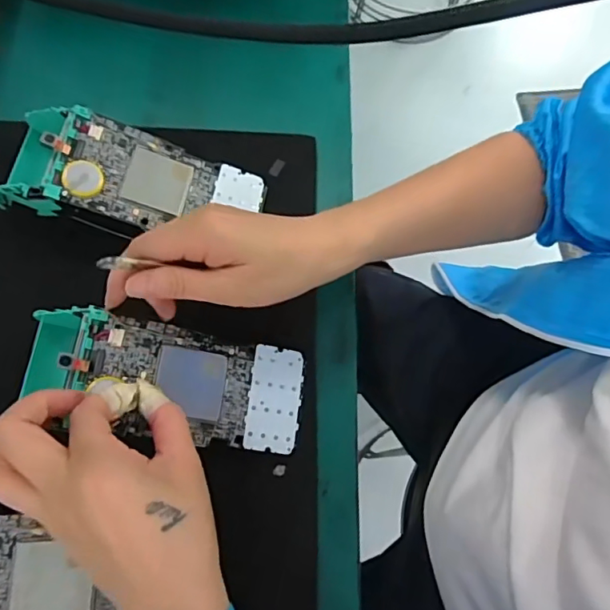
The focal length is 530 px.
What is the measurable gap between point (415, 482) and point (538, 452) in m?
0.282

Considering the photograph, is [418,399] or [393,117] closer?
[418,399]

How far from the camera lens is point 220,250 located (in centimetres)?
28.7

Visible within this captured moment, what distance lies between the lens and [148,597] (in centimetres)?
23.3

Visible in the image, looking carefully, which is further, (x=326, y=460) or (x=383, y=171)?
(x=383, y=171)

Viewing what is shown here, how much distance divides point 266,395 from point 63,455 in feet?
0.409

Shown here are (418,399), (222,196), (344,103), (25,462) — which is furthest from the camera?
(418,399)

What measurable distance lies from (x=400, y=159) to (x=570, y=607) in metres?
1.391

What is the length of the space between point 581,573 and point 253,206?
0.965 feet

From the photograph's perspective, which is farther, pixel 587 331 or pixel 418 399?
pixel 418 399

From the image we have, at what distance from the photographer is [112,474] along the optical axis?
234 mm

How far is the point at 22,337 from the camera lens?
362 millimetres

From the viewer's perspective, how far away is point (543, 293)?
1.168 feet

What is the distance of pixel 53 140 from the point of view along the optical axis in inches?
13.29

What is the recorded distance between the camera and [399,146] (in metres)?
1.509

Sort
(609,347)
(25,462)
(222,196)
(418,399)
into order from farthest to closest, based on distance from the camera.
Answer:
(418,399), (222,196), (609,347), (25,462)

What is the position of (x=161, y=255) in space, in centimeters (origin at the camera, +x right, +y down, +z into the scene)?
(-7.8, -2.7, 28.9)

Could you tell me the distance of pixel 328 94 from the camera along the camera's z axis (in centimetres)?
45.1

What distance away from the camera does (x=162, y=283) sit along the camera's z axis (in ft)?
0.953

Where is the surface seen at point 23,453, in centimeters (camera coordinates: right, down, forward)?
(-12.9, 6.8, 24.5)

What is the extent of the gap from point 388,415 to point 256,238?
1.322ft

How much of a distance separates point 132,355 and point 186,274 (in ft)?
0.199

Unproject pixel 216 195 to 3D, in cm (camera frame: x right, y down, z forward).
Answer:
(-6.2, -7.7, 37.6)
